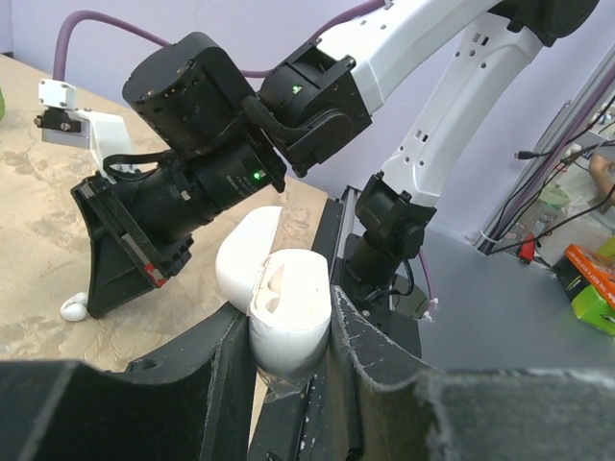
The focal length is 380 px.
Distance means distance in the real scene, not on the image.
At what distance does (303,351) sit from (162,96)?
0.602ft

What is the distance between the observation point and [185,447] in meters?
0.06

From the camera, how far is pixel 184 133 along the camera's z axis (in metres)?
0.24

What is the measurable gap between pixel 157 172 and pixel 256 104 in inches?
3.93

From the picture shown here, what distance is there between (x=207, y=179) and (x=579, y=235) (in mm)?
808

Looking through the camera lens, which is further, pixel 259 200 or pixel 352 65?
pixel 259 200

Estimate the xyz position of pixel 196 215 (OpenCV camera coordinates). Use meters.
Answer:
(-0.091, -0.014, 0.291)

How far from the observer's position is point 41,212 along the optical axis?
413mm

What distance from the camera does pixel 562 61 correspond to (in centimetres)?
60.5

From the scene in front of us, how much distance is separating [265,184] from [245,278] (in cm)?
19.2

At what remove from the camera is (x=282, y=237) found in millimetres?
550

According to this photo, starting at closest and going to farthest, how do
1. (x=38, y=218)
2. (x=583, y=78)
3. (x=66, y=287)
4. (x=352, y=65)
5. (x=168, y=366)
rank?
(x=168, y=366), (x=352, y=65), (x=66, y=287), (x=38, y=218), (x=583, y=78)

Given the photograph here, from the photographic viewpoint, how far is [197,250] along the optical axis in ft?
1.50

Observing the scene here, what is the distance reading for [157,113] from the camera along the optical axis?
0.750ft

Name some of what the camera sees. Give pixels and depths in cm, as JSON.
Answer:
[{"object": "charging case", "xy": [287, 308], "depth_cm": 10.5}]

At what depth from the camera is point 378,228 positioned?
447 mm

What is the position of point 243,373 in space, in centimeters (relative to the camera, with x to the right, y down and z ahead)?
(-1.8, 3.6, 9.6)
